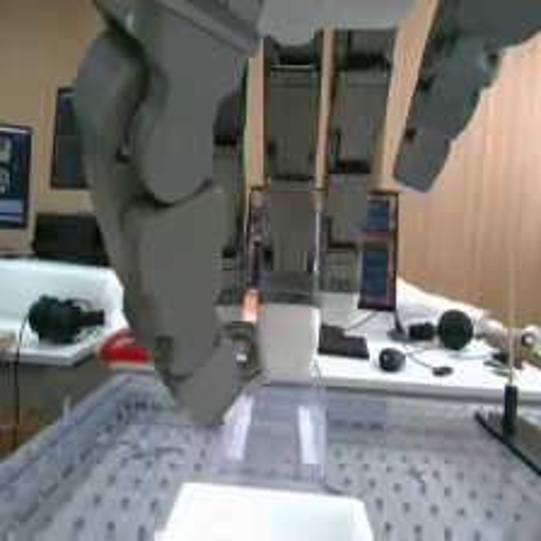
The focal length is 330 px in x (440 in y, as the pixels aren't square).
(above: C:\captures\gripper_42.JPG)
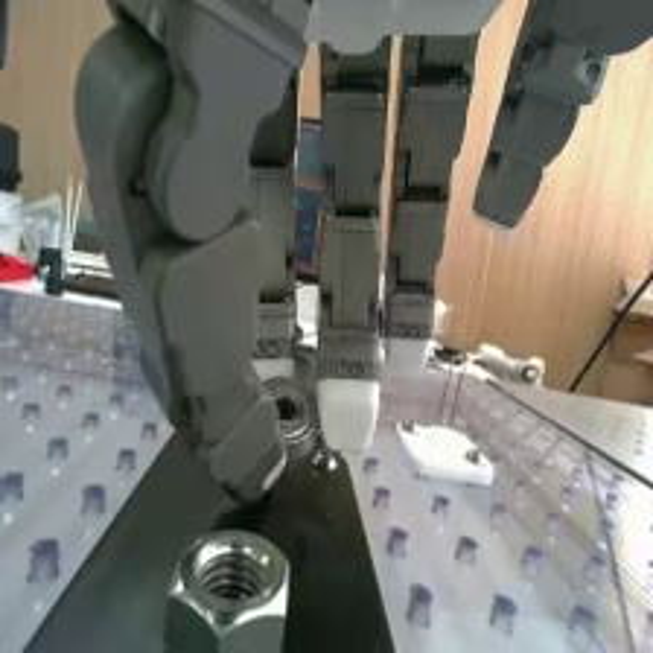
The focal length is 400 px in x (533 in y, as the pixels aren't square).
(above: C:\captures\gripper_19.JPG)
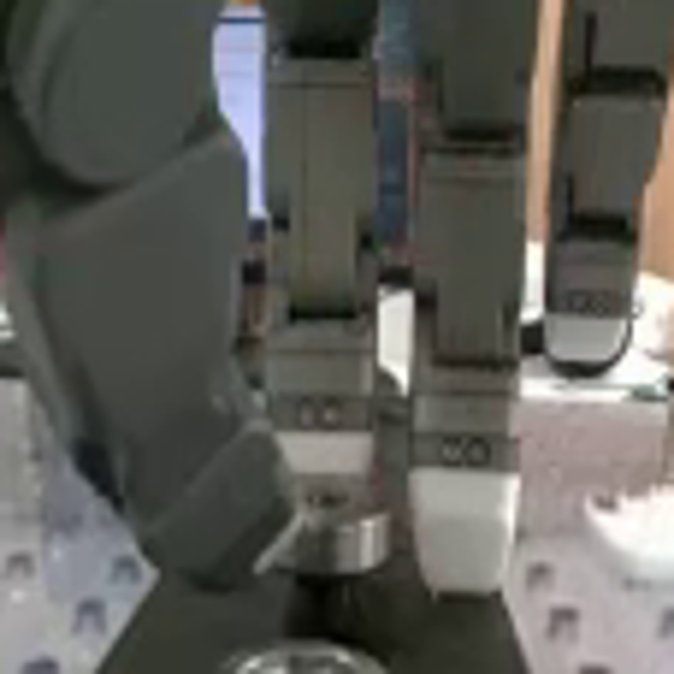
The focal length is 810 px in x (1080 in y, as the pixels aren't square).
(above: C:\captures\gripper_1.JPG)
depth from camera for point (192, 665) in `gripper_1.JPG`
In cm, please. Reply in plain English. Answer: 12.7 centimeters or so.
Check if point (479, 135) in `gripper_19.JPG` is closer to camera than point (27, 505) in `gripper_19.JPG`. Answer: No.
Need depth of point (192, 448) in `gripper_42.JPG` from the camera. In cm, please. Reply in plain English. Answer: 35.0 centimeters or so.
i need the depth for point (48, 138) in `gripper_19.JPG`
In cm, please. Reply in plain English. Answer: The depth is 244.4 centimeters.
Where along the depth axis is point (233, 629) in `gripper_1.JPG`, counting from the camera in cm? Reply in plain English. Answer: About 13.9 centimeters.
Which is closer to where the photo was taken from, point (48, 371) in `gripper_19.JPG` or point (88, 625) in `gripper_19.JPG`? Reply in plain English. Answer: The nearer one is point (88, 625) in `gripper_19.JPG`.
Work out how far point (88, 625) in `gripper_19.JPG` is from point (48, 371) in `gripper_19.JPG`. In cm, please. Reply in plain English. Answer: Approximately 17.2 centimeters.
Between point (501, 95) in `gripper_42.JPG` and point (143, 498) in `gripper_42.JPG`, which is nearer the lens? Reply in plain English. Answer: It looks like point (143, 498) in `gripper_42.JPG` is nearer.
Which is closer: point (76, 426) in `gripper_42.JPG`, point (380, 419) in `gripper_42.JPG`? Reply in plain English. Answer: Closer: point (76, 426) in `gripper_42.JPG`
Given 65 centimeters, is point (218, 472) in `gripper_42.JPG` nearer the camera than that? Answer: Yes.
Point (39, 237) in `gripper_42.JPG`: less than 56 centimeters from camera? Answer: No.
